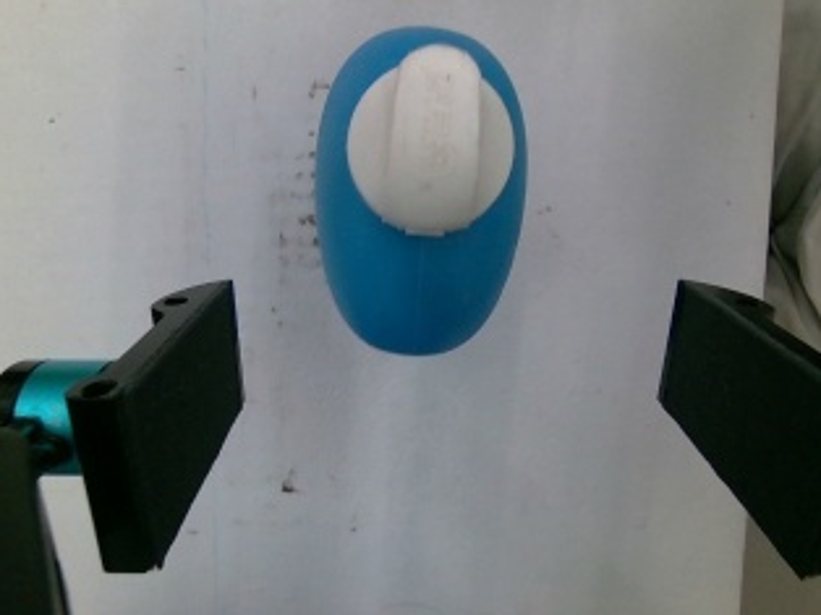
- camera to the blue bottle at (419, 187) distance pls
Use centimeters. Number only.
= 10.6
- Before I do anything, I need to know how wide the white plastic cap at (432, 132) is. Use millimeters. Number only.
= 31
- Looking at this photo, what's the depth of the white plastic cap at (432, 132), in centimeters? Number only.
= 10.1
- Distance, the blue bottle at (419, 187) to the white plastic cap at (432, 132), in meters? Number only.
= 0.010
